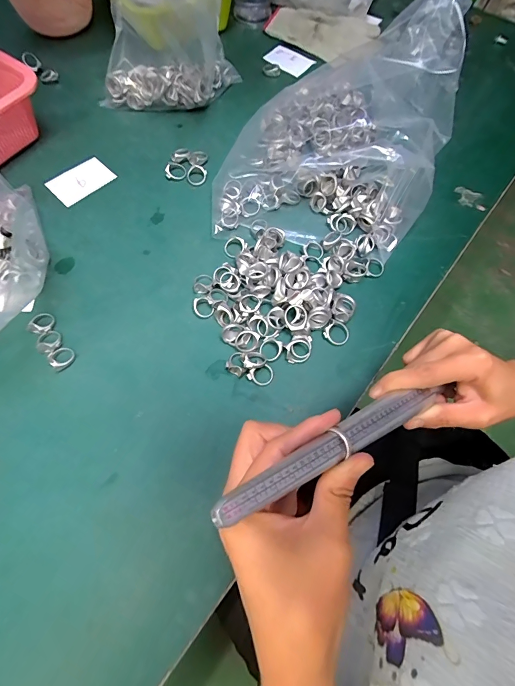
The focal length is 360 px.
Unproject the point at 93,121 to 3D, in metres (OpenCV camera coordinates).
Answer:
(-0.238, -0.323, 0.515)

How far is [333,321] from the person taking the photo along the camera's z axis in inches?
15.24

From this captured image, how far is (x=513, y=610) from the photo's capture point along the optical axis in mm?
190

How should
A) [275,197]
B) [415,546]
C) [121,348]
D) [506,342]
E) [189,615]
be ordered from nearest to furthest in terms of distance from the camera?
[415,546] < [189,615] < [121,348] < [275,197] < [506,342]

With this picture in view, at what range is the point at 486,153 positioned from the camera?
498 mm

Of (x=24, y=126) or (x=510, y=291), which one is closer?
(x=24, y=126)

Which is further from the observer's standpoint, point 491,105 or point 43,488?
point 491,105

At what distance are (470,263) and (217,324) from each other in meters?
1.26

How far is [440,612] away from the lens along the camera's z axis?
0.669ft

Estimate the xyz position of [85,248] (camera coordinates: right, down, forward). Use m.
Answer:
(-0.203, -0.112, 0.429)

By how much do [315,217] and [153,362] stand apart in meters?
0.27

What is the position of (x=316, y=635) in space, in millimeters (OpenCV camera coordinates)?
(25, 124, 166)

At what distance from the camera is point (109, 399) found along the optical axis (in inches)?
14.18

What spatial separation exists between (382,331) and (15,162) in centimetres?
51.6

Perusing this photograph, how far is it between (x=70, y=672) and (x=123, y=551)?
3.10 inches

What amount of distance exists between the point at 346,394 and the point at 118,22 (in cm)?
55.0

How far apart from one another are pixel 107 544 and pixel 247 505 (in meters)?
0.22

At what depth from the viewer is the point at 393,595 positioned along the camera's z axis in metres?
0.23

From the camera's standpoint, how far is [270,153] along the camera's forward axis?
45.5 centimetres

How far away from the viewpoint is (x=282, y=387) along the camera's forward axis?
0.36 metres

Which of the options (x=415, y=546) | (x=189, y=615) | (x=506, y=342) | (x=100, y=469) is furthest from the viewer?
(x=506, y=342)

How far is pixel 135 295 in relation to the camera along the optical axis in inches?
16.02

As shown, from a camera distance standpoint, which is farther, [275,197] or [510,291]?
[510,291]
